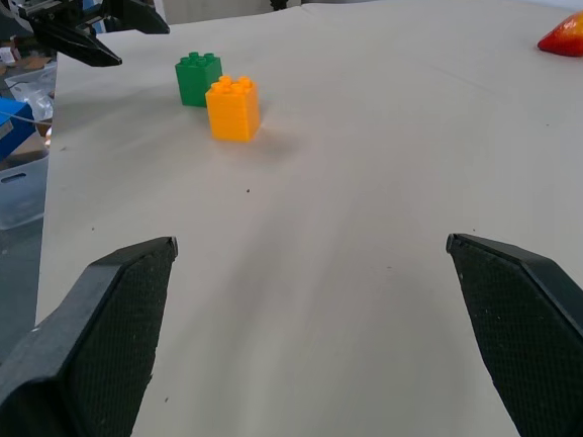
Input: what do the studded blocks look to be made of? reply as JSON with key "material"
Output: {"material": "plastic"}
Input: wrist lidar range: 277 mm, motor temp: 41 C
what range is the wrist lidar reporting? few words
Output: 277 mm
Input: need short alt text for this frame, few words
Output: Gripper view of toy blocks on pale table
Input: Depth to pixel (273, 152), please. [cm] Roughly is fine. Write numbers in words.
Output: Thirty-one centimetres
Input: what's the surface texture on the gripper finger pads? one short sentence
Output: The black pads have a fine ribbed texture.
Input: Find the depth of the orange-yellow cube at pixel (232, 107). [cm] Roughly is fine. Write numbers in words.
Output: Thirty-one centimetres
